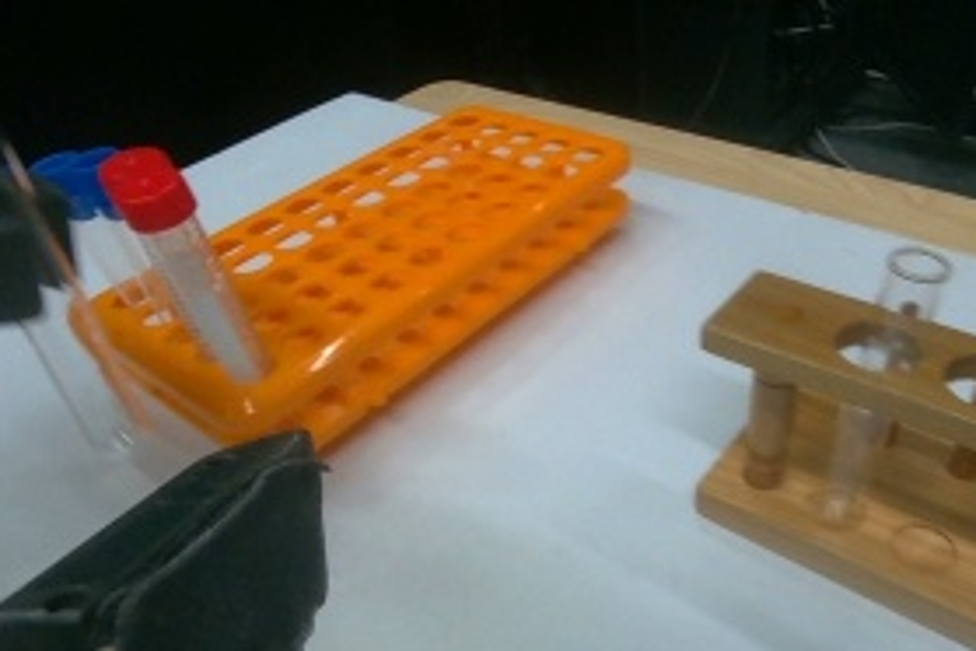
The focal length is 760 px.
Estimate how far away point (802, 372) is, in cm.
20.4
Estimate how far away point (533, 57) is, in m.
1.568
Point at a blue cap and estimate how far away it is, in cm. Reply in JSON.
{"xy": [71, 166], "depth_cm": 25.2}
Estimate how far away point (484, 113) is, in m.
0.435
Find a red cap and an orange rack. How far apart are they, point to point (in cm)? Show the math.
Red cap: pixel (141, 180), depth: about 22.3 cm
Orange rack: pixel (390, 257), depth: about 32.8 cm
Offset in the image plane: about 4.4 cm
Depth offset = 32.8 - 22.3 = 10.5 cm
Total distance = sqrt(offset in the image plane^2 + depth offset^2) = sqrt(4.4^2 + 10.5^2) = 11.4 cm
